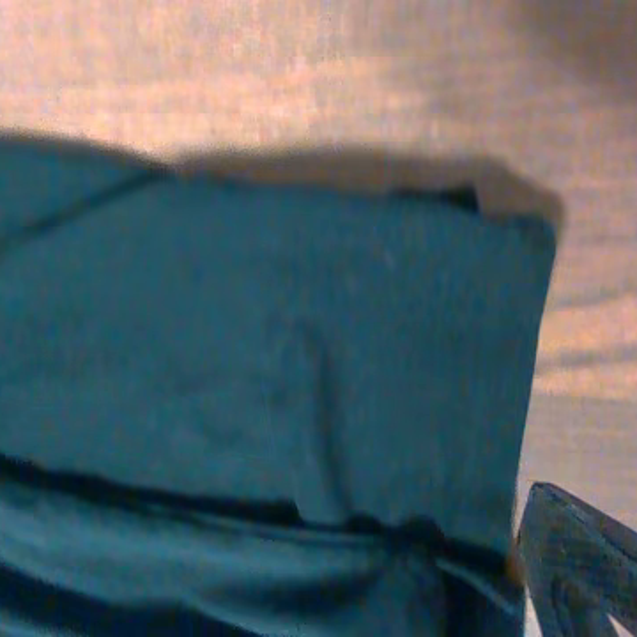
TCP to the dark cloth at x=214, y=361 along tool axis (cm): 16
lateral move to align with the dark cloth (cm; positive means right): -2
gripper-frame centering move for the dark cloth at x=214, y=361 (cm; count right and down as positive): (-2, 6)
